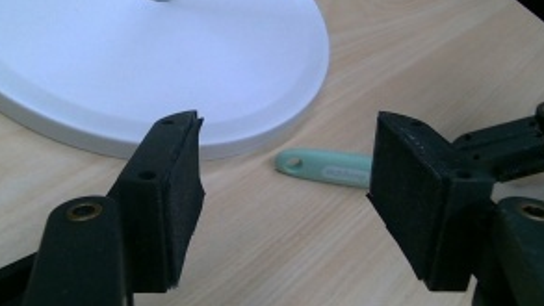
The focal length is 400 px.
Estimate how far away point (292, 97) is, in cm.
21.0
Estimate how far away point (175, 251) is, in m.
0.08
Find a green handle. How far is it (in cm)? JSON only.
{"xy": [331, 167], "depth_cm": 19.2}
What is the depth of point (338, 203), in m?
0.20
